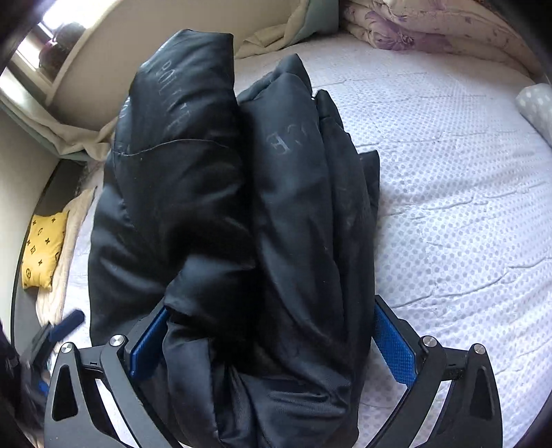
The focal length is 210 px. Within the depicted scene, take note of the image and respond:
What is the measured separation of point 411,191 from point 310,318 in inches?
5.76

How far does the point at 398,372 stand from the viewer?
0.209 feet

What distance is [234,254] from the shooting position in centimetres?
8.6

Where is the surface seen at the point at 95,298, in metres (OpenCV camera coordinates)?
(-0.128, 0.046, 0.109)

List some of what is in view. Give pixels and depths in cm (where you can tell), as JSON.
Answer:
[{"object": "jacket", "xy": [242, 224], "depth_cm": 8.6}, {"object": "yellow cushion", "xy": [45, 248]}]

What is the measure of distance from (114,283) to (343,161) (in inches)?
6.07

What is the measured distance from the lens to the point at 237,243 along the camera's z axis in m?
0.086

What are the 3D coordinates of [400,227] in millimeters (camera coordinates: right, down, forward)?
(101, -6, 146)

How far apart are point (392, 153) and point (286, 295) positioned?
0.176m

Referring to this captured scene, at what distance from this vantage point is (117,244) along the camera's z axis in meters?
0.107

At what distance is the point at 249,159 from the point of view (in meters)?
0.092

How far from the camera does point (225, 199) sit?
0.275 ft

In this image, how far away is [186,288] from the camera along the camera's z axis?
8.1cm

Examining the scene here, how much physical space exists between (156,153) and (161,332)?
8.4cm

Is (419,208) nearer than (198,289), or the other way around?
(198,289)

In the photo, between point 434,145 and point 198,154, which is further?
point 434,145

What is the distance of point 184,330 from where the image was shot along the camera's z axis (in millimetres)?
81
